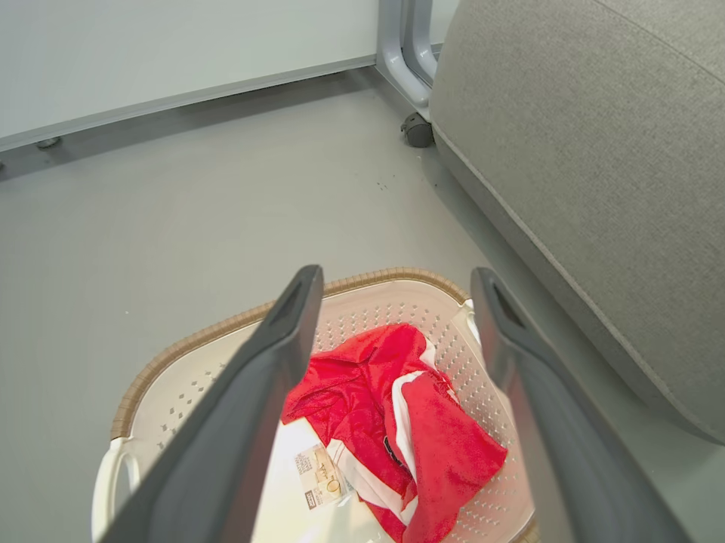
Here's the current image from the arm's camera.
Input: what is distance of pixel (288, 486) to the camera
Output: 378 millimeters
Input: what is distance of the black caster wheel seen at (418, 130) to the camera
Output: 637 millimeters
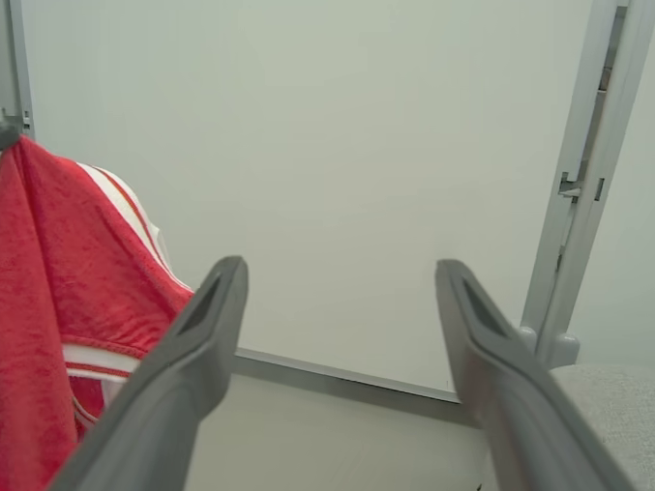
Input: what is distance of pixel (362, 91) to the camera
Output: 744 millimeters
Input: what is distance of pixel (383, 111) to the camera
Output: 747 millimeters
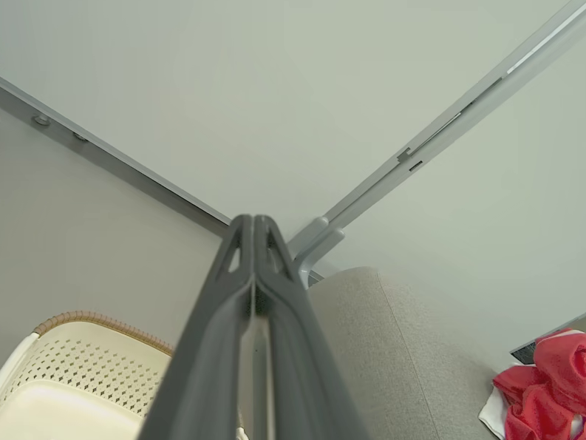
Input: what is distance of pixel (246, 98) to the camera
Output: 736 millimeters
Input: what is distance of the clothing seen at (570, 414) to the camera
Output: 516 millimeters
